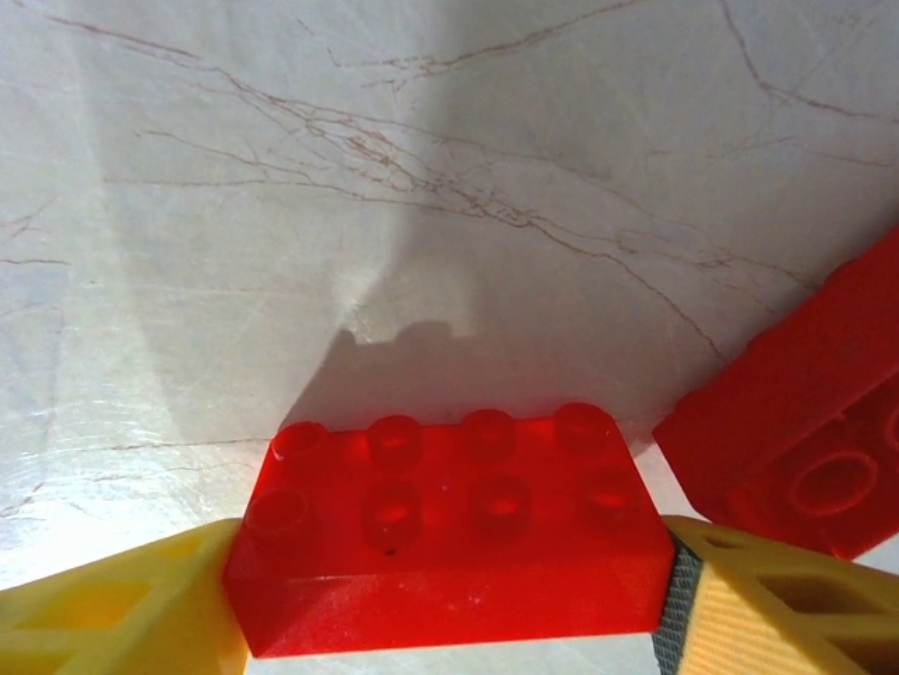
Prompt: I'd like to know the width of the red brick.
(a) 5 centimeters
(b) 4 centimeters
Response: (b)

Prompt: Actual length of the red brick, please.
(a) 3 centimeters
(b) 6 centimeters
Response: (b)

